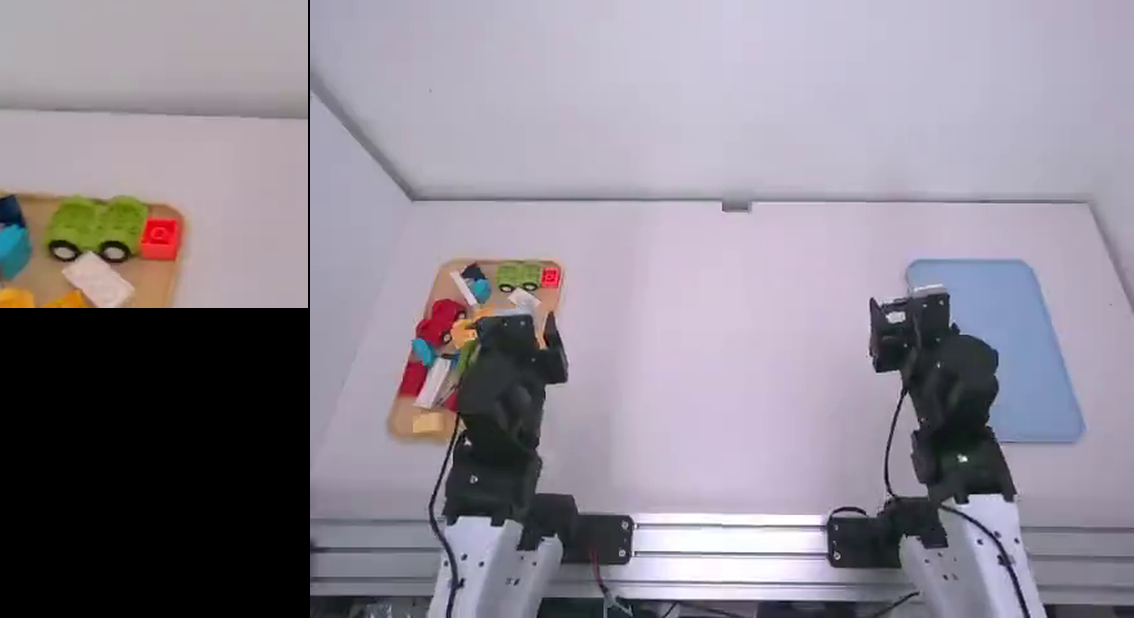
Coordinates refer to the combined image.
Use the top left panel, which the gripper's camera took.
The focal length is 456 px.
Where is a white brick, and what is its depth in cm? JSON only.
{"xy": [100, 284], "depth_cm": 38.8}
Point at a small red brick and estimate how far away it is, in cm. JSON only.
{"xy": [159, 237], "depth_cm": 42.0}
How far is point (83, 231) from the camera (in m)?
0.42
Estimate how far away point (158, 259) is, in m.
0.41
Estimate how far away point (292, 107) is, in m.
0.58
